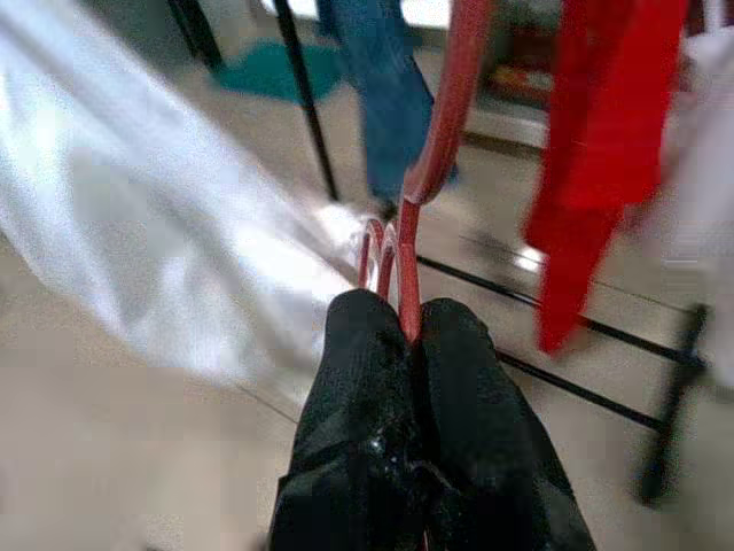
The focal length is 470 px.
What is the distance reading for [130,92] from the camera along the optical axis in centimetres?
21.0

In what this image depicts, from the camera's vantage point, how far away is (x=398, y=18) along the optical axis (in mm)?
411

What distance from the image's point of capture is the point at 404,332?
0.256 feet

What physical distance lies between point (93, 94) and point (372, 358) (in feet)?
0.680

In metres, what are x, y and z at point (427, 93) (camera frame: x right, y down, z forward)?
(0.061, -0.173, 0.455)

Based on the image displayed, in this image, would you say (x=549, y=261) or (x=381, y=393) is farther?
(x=549, y=261)

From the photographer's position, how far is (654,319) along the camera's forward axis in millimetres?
816

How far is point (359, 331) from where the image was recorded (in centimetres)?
7.2

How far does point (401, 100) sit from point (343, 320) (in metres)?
0.405

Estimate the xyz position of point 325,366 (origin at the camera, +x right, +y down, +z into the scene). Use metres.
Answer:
(-0.006, 0.015, 0.069)

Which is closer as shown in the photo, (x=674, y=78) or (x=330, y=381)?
(x=330, y=381)

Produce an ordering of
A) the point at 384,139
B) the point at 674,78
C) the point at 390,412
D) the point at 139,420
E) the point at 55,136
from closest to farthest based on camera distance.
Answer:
1. the point at 390,412
2. the point at 55,136
3. the point at 674,78
4. the point at 384,139
5. the point at 139,420

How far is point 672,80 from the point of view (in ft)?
1.103

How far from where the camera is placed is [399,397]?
6.2 centimetres

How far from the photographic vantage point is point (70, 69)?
0.662 feet

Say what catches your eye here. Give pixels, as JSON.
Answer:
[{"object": "red hanger", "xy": [443, 139]}]

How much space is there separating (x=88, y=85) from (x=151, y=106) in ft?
0.087

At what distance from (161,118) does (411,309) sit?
7.22 inches
